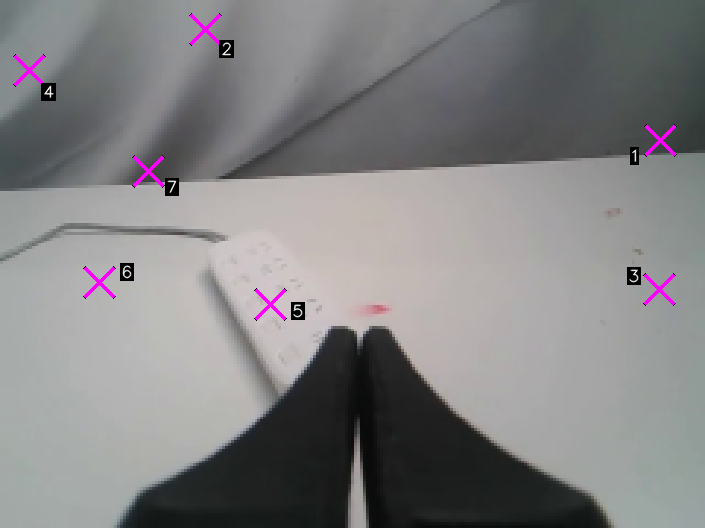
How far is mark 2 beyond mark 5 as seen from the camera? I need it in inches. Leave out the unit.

15.4

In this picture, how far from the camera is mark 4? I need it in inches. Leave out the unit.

38.0

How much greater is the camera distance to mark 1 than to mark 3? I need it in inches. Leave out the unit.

14.3

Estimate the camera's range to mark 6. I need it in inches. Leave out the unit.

23.0

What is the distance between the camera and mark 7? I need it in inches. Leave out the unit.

40.6

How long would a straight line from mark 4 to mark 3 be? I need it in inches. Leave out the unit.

40.5

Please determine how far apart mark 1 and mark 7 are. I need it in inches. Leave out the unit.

33.9

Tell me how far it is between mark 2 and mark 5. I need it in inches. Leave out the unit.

22.3

